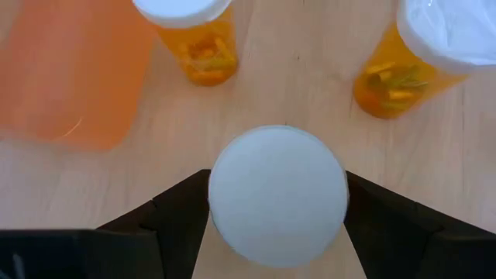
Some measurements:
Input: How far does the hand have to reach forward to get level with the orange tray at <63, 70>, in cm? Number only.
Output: 8.0
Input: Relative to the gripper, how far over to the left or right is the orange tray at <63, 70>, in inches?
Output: left: 5.5
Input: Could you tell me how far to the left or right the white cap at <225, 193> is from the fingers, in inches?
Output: left: 0.7
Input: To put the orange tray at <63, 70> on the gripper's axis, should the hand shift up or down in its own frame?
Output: up
